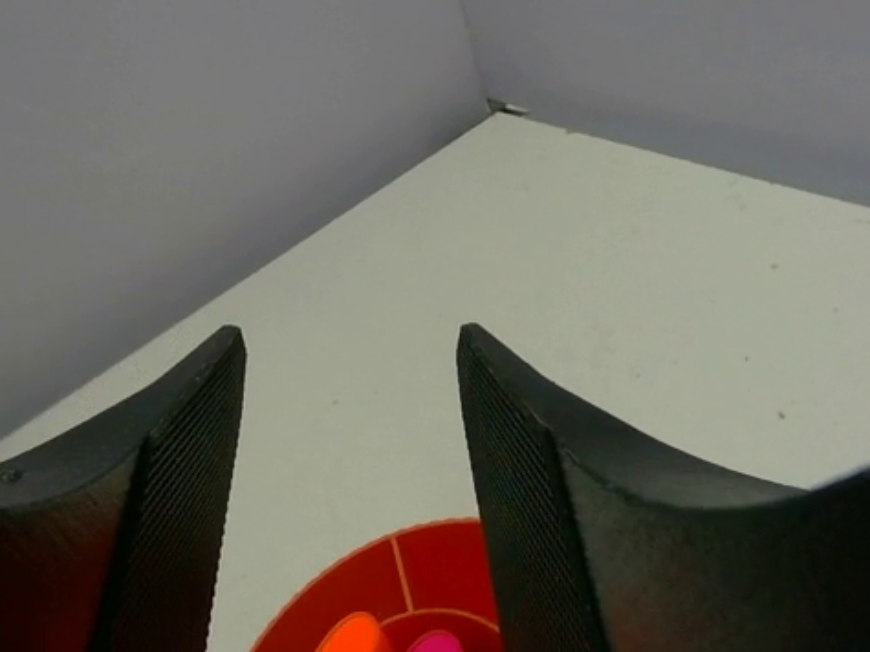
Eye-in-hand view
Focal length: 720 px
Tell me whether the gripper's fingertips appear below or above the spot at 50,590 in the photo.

above

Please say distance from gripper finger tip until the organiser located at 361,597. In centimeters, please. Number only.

13.1

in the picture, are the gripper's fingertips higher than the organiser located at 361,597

yes

